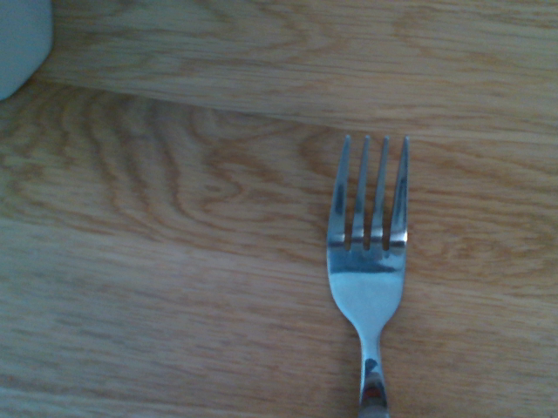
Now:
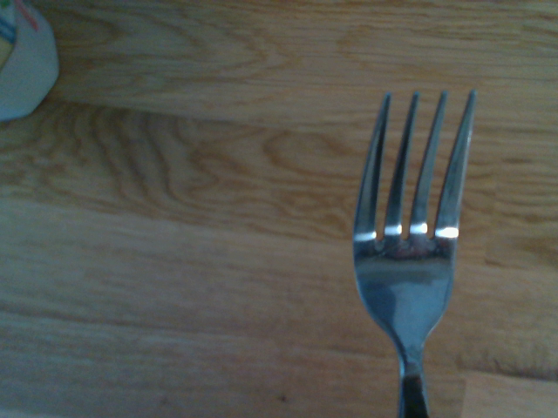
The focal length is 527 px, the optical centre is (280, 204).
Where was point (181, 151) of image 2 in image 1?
[194, 153]
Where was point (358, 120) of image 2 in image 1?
[420, 119]
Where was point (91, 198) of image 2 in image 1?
[73, 211]
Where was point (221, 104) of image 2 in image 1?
[246, 96]
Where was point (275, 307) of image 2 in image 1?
[312, 360]
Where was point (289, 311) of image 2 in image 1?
[331, 364]
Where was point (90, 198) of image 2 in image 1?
[72, 212]
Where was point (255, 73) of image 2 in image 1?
[291, 59]
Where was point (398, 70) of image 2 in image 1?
[468, 60]
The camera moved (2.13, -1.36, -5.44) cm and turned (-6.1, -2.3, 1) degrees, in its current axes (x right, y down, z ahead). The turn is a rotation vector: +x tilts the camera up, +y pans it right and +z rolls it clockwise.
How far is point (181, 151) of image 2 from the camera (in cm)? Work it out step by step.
In image 1: (194, 153)
Lens distortion: small
Corrected for the turn = (194, 153) rotated by (6.1, 2.3, -1) degrees = (213, 97)
Disparity in y = 97 - 151 = -54 px
Pixels from centre = 97 - 204 = -107 px
Depth = (focal length * move down - pixels from centre * move ahead) / disparity = (527 * (-1.36) - (-107) * (-5.44)) / (-54) = (-716.72 - 582.08) / (-54) = -1298.8 / (-54) = 24.1 cm
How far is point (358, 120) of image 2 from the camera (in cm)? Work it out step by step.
In image 1: (420, 119)
Lens distortion: small
Corrected for the turn = (420, 119) rotated by (6.1, 2.3, -1) degrees = (444, 56)
Disparity in x = 444 - 358 = 86 px
Pixels from centre = 444 - 280 = 164 px
Depth = (focal length * move right - pixels from centre * move ahead) / disparity = (527 * 2.13 - 164 * (-5.44)) / 86 = (1122.51 - (-892.16)) / 86 = 2014.67 / 86 = 23.4 cm
